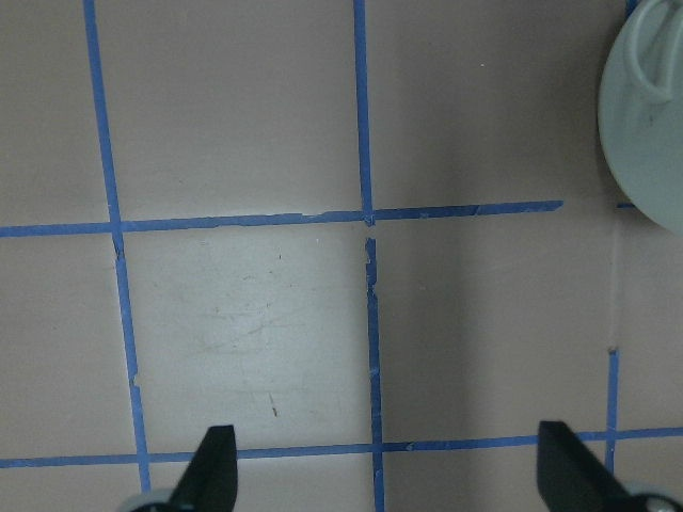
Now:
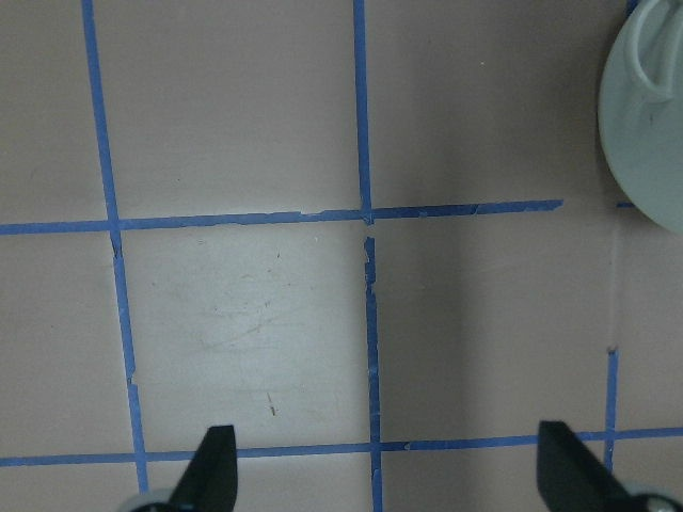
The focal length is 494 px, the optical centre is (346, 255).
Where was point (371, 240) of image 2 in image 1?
[373, 241]
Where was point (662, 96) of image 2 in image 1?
[661, 97]
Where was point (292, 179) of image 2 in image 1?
[294, 181]
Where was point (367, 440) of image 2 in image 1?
[369, 440]
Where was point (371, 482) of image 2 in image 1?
[373, 483]
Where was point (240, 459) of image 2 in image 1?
[241, 459]
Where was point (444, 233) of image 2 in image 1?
[445, 233]
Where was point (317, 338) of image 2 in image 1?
[318, 339]
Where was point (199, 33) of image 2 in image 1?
[200, 36]
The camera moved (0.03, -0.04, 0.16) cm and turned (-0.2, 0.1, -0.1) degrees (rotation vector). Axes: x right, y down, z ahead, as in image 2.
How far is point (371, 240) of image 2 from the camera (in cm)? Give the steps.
In image 1: (373, 241)
Lens distortion: small
With the camera's turn undone = (373, 241) rotated by (0.2, -0.1, 0.1) degrees = (372, 239)
Disparity in x = 372 − 371 = 1 px, too small to triangulate
Depth ≈ 47.1 cm
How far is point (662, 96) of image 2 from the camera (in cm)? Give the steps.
In image 1: (661, 97)
Lens distortion: small
With the camera's turn undone = (661, 97) rotated by (0.2, -0.1, 0.1) degrees = (660, 96)
Disparity in x = 660 − 662 = -2 px, too small to triangulate
Depth ≈ 39.3 cm
